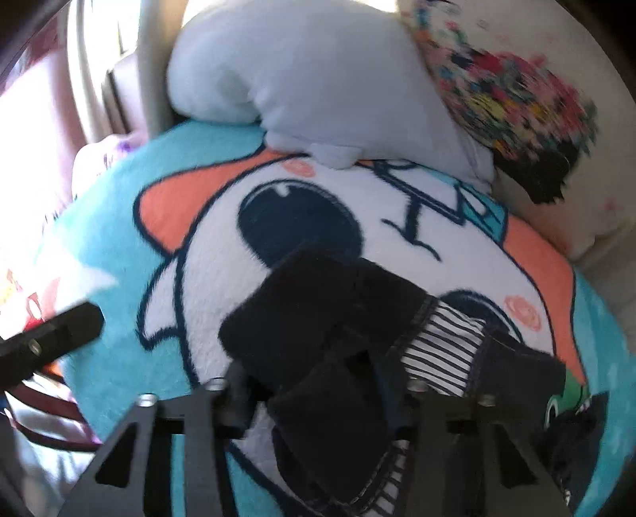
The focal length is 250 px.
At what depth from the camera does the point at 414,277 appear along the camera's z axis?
15.9 centimetres

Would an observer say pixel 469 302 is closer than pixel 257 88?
Yes

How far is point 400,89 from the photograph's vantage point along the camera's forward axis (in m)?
0.164

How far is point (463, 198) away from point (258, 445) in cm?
26.5

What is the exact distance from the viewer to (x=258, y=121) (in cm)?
26.6

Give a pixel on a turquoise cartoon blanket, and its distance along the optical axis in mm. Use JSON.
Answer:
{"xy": [119, 358], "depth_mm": 109}

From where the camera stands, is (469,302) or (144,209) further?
(144,209)

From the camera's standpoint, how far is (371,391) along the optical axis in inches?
3.52

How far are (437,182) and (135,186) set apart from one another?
0.309 metres

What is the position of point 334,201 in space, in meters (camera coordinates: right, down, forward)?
(0.016, -0.058, 0.192)

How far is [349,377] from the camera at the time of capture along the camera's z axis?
0.303ft

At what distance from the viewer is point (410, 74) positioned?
0.507ft

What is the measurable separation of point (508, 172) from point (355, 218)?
0.592 ft

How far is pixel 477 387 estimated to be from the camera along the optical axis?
0.365 feet

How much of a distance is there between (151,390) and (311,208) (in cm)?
16.7

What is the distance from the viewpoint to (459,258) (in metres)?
0.170

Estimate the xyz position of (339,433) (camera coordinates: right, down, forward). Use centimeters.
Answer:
(1.0, 6.3, 8.1)

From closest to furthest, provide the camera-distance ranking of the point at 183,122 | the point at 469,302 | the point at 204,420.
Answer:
the point at 204,420 → the point at 469,302 → the point at 183,122
